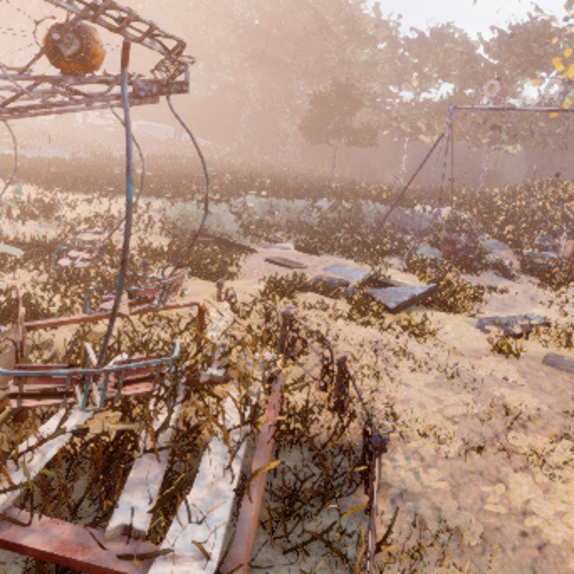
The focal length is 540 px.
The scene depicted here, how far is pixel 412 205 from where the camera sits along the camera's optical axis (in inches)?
1173

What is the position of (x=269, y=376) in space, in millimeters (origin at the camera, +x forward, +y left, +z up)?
(6416, 151, -1002)

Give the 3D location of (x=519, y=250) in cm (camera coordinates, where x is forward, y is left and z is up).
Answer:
(2265, -1042, 162)

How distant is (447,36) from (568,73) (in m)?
35.9

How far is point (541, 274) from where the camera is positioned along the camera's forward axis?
18094 millimetres

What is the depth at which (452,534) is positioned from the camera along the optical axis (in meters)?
4.79

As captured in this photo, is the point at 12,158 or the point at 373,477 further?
the point at 12,158

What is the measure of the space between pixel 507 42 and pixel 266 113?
96.9ft

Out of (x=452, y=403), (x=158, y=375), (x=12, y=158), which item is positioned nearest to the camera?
(x=158, y=375)

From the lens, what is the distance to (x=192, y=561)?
3533 millimetres

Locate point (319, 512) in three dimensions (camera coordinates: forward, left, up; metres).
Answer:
(5.06, -0.34, -2.00)

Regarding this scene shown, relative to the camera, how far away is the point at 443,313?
13100 millimetres

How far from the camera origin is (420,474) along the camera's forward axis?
5744 millimetres

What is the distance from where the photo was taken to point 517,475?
18.9 ft

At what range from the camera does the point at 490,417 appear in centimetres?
692

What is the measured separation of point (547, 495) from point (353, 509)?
7.12ft

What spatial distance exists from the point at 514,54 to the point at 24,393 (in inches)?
2191

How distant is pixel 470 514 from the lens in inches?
202

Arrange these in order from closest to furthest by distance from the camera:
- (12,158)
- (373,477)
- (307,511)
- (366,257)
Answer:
1. (307,511)
2. (373,477)
3. (366,257)
4. (12,158)

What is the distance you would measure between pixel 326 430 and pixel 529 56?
5231 cm

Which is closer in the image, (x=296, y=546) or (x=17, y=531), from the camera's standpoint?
(x=17, y=531)

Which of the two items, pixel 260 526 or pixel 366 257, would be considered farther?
pixel 366 257

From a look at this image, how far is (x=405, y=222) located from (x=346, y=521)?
2423cm
